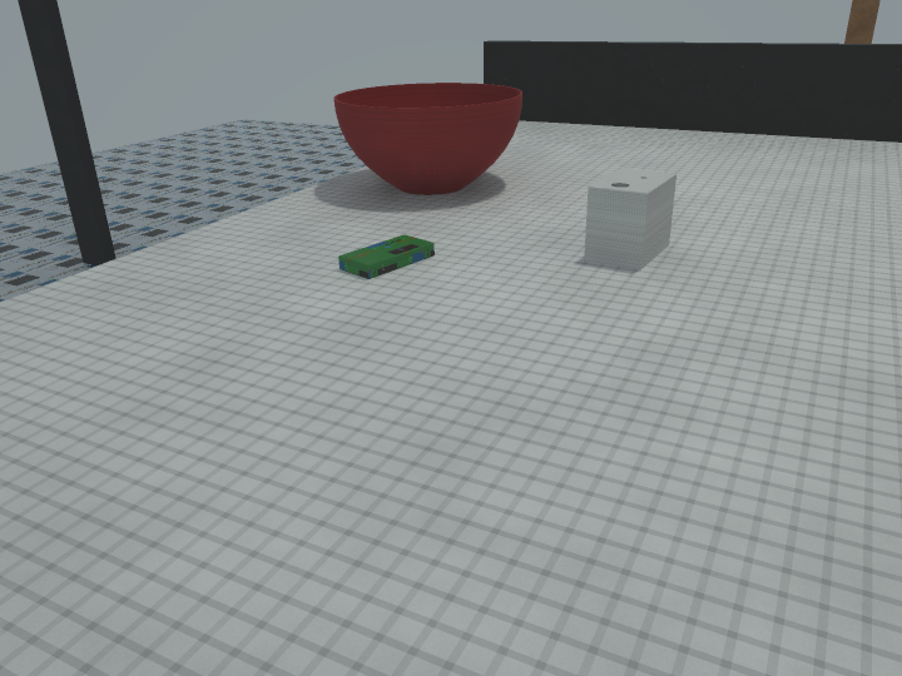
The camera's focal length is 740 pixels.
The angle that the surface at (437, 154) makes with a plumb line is 28°.
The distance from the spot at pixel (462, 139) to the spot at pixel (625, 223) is 197 millimeters.
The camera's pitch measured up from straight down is 65°.
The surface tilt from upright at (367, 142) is 21°.
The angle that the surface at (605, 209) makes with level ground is 90°.
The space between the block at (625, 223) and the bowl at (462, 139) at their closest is 142 millimeters.
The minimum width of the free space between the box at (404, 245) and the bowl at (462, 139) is 115 millimeters.
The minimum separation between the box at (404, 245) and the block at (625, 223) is 108 millimeters.
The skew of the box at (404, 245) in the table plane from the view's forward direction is 44°.
